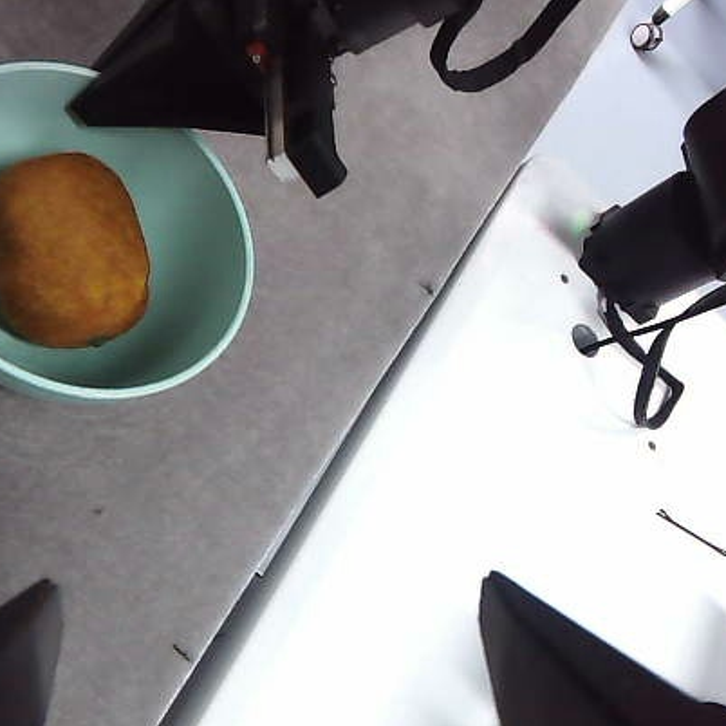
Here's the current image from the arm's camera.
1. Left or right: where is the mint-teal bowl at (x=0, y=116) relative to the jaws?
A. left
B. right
A
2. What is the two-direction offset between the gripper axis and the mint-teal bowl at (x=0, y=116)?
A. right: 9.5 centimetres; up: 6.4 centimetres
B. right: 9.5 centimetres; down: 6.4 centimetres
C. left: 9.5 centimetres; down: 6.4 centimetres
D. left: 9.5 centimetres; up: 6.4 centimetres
D
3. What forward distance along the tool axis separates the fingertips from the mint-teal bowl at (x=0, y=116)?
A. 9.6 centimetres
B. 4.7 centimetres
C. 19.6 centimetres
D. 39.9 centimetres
C
